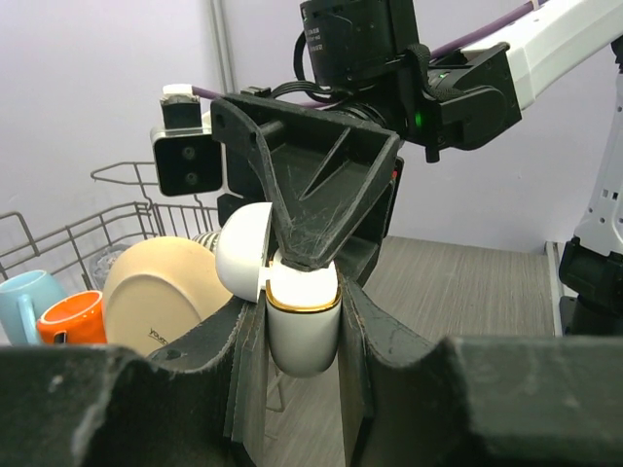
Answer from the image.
How much farther away does the point at [589, 205] sit than the point at [234, 428]? (in cm) Just the number.
Answer: 35.1
So how far away from us is the point at [264, 24] in this picture? (in cm) Just the number.
Answer: 84.1
what is distance of the point at [491, 252] to the camera
(in cm) Just the number.
Answer: 74.2
I need to know which is nearer the camera, the point at [221, 213] or the point at [342, 299].
Answer: point at [342, 299]
Let me know the depth of the point at [148, 301]. (in cm) Just the number.
Answer: 35.5
